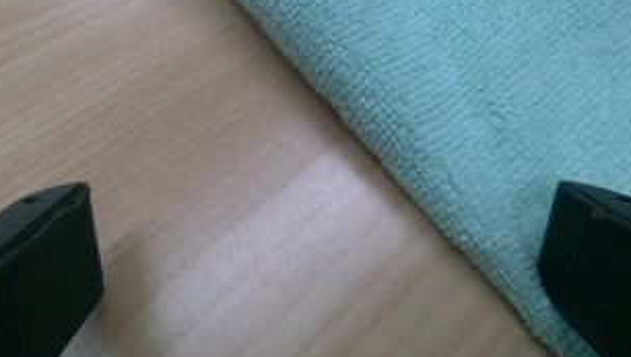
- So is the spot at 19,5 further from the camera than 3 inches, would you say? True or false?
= True
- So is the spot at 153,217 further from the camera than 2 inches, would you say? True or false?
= True
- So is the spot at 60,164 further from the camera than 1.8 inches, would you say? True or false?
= True
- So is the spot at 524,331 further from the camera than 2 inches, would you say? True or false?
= True
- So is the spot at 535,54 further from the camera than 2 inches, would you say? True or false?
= True
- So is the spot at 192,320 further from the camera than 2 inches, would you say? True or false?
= True
